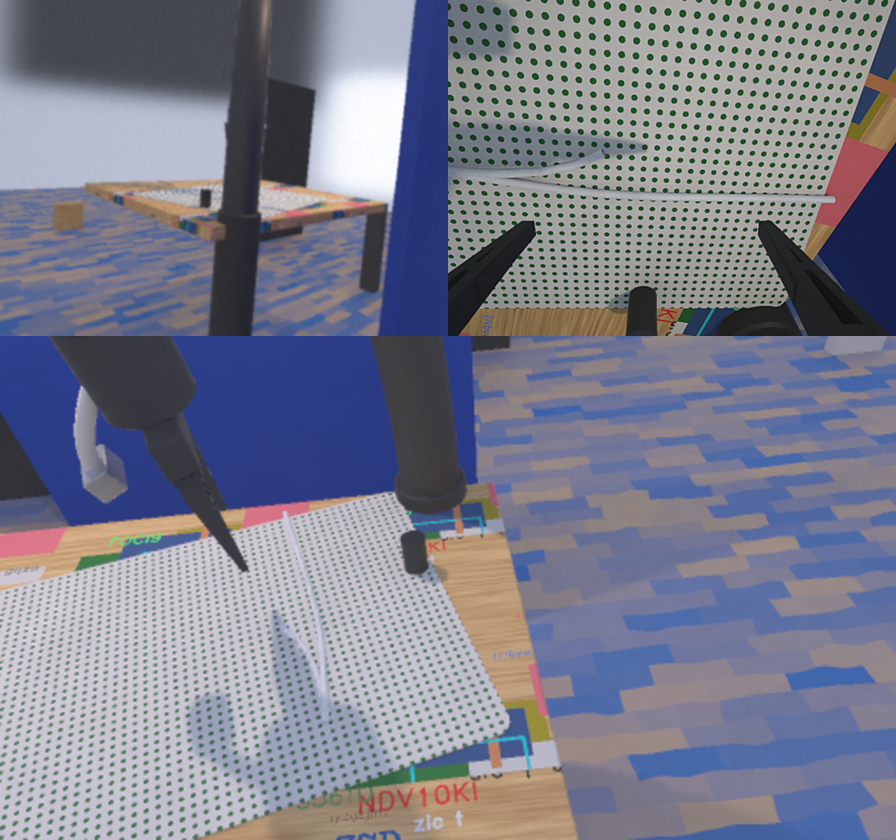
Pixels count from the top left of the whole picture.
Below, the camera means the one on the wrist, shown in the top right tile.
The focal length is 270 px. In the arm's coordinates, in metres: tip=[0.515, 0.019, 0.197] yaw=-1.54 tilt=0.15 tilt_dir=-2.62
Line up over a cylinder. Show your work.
Cylinder: at (642, 312)
Where the gripper would land: (648, 133)
Gap right in the picture ~ -0.011 m
Gap up in the picture ~ -0.157 m
Picture right, in the arm's axes = (cos(yaw), sin(yaw)) = (cos(-1.54), sin(-1.54)) = (0.031, -1.000)
Picture up, in the arm's axes = (-sin(yaw), cos(yaw)) = (1.000, 0.031)
Move = gap right * picture right + gap up * picture up = -0.011 * (0.031, -1.000) + (-0.157) * (1.000, 0.031) = (-0.157, 0.006) m
Goal = tip + move = (0.515, 0.019) + (-0.157, 0.006) = (0.358, 0.025) m
Distance to move = sqrt((-0.157)**2 + 0.006**2) = 0.157 m
Already lined up (within 0.02 m)? 0.157 >= 0.02, so no
